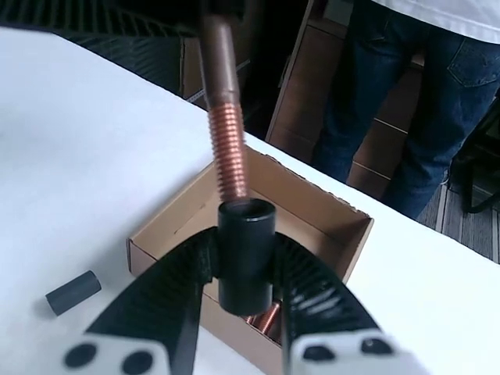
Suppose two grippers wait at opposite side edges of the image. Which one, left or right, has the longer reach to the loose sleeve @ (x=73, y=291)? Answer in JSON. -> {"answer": "right"}
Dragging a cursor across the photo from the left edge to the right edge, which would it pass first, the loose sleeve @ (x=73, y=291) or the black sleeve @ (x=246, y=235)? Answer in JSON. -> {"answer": "the loose sleeve"}
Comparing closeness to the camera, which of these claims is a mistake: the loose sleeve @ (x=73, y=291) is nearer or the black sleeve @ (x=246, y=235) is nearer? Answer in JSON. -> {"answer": "the loose sleeve is nearer"}
